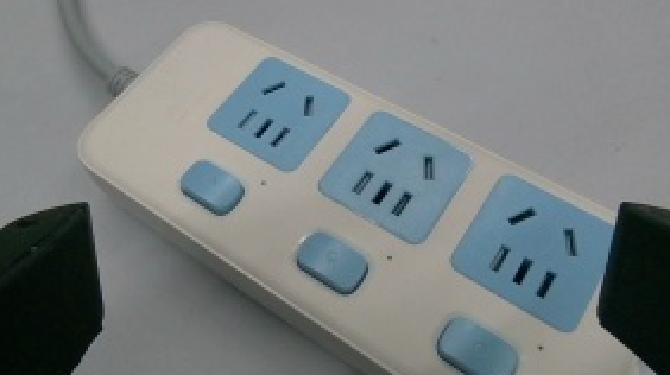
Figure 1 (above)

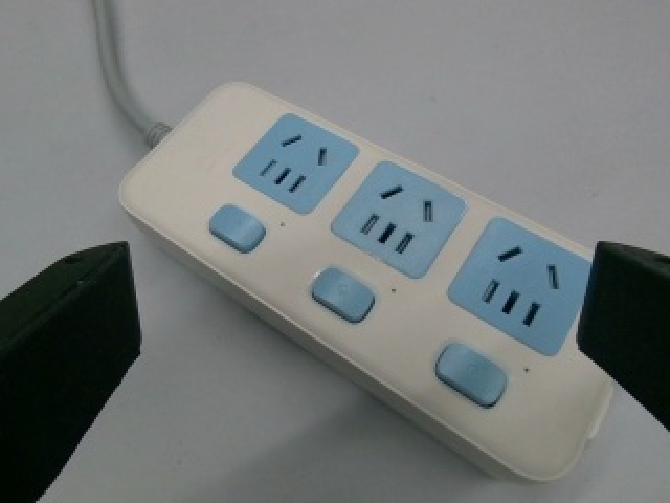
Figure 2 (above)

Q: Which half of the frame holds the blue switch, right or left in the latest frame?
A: right
